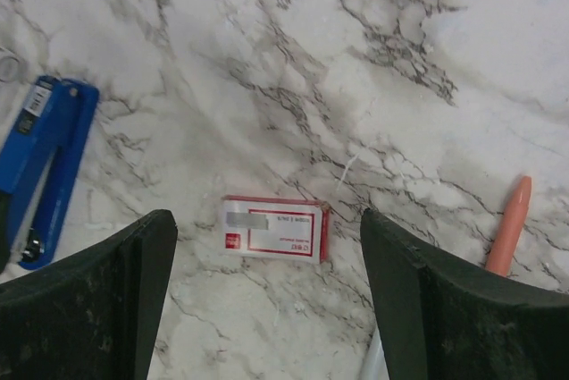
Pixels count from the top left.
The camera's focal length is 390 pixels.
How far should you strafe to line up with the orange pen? 0.141 m to the right
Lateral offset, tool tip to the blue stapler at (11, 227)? 0.177 m to the left
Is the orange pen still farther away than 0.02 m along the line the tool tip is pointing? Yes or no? yes
